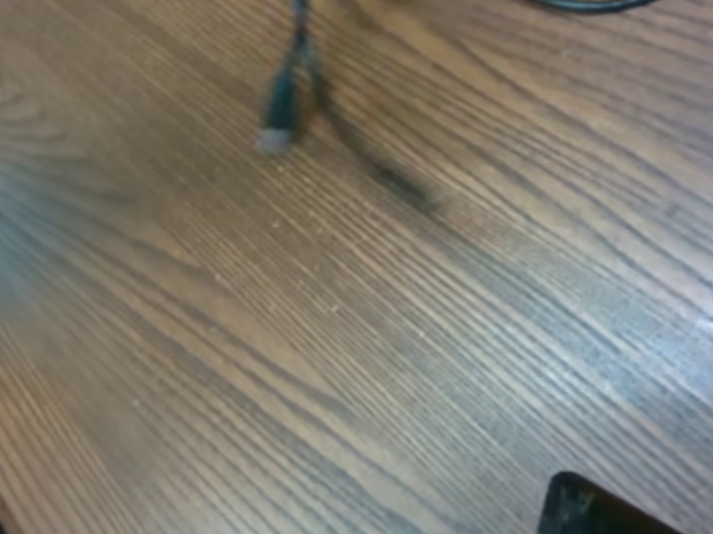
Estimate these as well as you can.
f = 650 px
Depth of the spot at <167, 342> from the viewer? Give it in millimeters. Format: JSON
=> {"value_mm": 341}
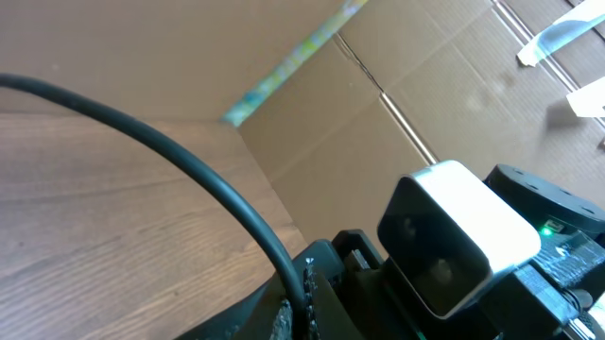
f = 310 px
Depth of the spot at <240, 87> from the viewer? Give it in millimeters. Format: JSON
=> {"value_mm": 856}
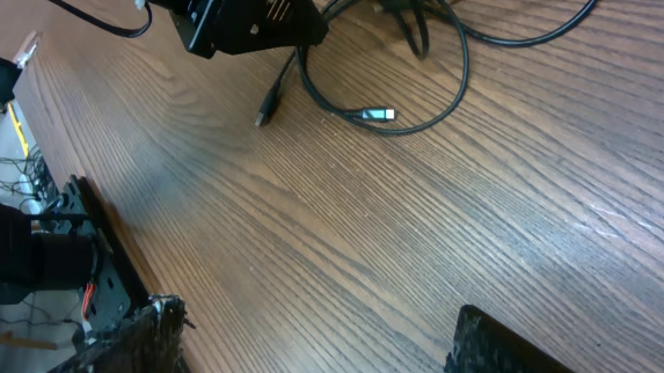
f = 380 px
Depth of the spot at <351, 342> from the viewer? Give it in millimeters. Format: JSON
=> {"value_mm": 293}
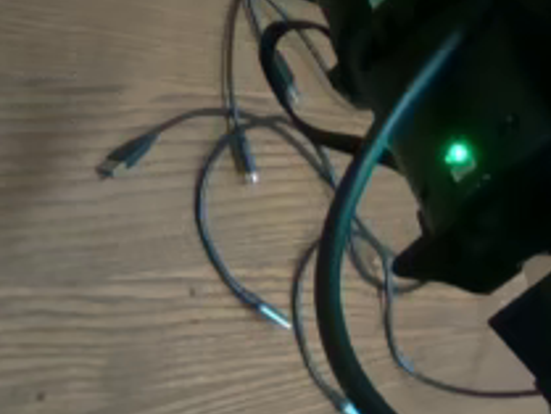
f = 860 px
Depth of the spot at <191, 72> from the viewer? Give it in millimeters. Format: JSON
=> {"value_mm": 586}
